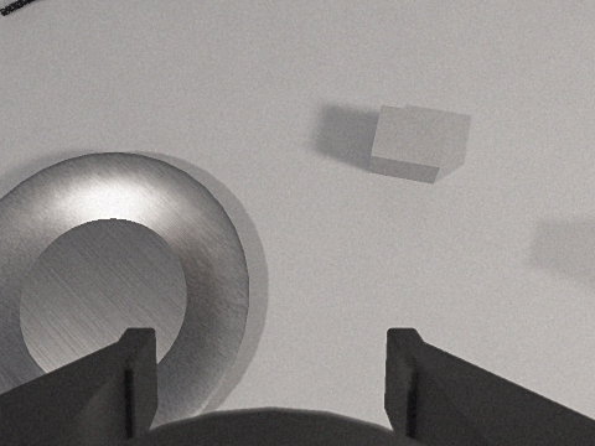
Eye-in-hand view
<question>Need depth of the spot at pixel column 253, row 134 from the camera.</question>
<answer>Close to 39.6 cm.</answer>
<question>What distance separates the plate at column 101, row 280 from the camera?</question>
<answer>Somewhere near 37.1 cm.</answer>
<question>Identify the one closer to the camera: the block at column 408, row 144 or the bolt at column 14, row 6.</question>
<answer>The block sits closer.</answer>
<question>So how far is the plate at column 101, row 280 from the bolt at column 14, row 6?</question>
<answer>~22.1 cm</answer>
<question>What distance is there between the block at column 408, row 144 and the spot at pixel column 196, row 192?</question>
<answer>My estimate is 13.2 cm.</answer>
